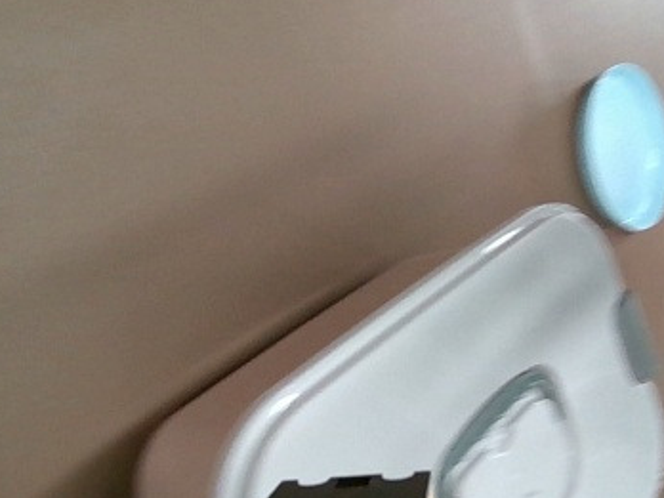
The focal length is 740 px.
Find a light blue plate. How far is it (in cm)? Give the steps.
Location: (624, 130)
Opposite edges: (625, 63), (625, 229)
Size in the image = 229 - 63 = 166 px
True size ≈ 18.3 cm
Depth = focal length · true size / size in the image = 740 · 18.3 / 166 = 81.6 cm
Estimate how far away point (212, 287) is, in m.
0.469
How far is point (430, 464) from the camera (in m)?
0.372
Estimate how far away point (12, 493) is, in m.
0.379
